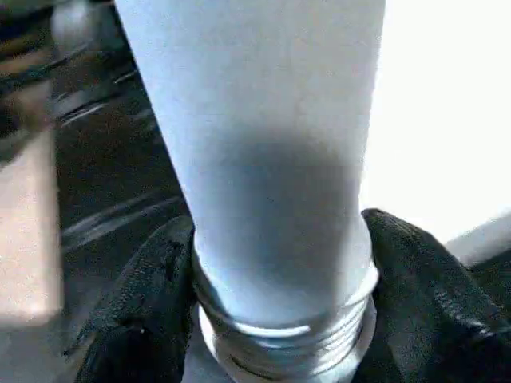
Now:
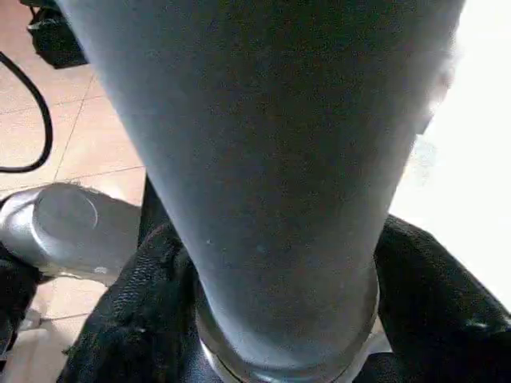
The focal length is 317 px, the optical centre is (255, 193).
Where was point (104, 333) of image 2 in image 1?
on the gripper
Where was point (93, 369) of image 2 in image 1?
on the gripper
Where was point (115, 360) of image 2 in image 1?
on the gripper
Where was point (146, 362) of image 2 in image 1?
on the gripper
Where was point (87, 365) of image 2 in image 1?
on the gripper
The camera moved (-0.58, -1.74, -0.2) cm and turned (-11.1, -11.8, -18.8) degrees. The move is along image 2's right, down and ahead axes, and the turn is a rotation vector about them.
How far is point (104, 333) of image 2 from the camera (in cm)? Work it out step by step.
In image 1: it moves with the camera, so can't triangulate
Estimated depth: about 5.6 cm
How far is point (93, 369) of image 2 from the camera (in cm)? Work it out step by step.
In image 1: it moves with the camera, so can't triangulate
Estimated depth: about 5.2 cm
